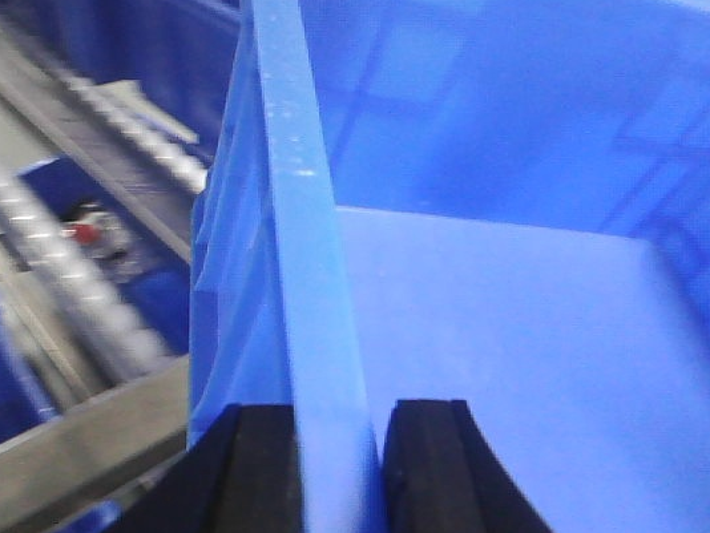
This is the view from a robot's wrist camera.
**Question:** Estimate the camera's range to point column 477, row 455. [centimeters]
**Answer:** ~9.7 centimetres

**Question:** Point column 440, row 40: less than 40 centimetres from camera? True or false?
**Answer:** true

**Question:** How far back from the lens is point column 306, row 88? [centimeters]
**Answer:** ~15.2 centimetres

